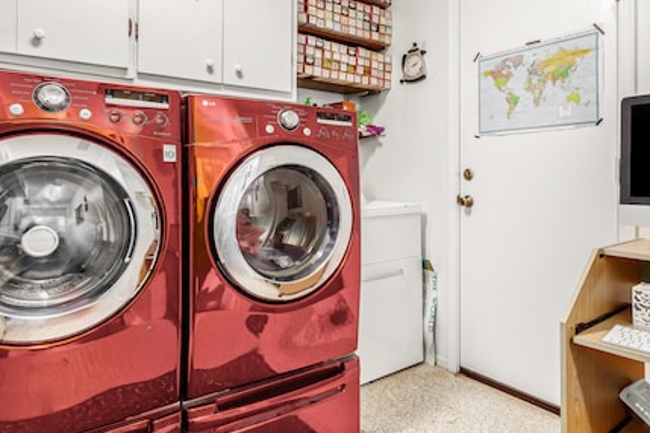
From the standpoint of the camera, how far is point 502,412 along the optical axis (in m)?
2.07

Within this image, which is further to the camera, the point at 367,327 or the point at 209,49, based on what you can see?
the point at 367,327

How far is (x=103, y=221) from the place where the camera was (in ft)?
4.35

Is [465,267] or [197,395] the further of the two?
[465,267]

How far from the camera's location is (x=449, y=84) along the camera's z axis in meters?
2.36

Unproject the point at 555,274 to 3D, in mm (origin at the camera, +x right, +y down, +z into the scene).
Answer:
(1047, 260, 2002)

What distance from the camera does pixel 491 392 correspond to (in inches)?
89.0

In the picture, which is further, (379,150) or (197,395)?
(379,150)

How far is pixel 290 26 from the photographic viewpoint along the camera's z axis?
2142mm

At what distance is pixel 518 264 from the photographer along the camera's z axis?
7.01 ft

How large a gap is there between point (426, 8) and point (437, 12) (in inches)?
3.6

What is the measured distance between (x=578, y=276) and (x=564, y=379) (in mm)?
795

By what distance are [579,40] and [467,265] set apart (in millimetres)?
1215

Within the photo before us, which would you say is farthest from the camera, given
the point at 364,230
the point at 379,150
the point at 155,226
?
the point at 379,150

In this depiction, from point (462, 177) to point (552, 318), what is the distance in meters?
0.81

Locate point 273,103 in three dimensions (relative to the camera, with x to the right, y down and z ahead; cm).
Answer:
(-17, -39, 153)

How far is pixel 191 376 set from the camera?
1.45 m

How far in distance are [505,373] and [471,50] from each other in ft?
5.43

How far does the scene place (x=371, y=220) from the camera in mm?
2307

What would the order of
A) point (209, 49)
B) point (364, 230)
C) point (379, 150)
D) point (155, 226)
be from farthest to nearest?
point (379, 150), point (364, 230), point (209, 49), point (155, 226)

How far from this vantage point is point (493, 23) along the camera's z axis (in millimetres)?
2139

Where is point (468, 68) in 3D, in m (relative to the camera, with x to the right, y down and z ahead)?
(0.77, -0.79, 2.28)

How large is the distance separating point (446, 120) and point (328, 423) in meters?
1.60
